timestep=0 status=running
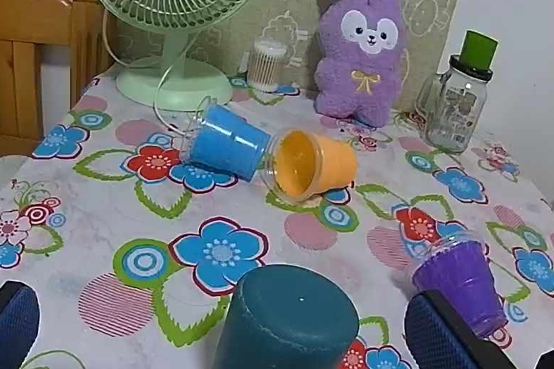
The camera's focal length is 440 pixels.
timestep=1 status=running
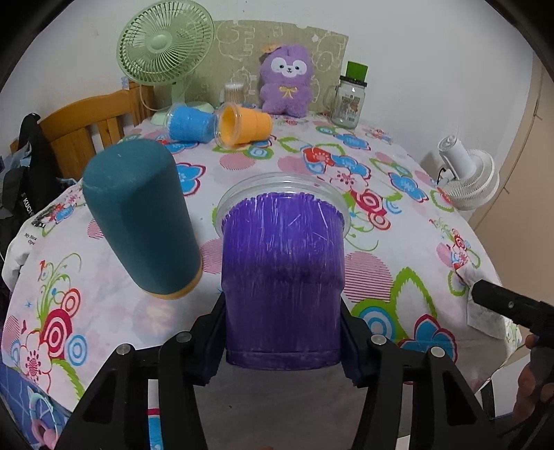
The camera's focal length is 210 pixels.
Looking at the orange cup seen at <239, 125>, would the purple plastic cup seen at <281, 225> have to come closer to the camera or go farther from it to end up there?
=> Farther.
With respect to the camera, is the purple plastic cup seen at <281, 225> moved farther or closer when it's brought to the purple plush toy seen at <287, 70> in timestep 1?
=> Farther.
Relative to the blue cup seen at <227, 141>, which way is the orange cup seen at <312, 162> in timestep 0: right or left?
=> Right.
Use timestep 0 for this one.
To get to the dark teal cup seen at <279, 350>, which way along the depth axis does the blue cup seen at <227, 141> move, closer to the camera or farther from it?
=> Closer.
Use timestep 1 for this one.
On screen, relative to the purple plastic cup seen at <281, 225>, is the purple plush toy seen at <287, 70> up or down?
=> Up.
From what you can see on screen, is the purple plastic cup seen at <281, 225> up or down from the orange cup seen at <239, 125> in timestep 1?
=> Down.
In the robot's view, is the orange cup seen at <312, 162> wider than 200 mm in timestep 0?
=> No.
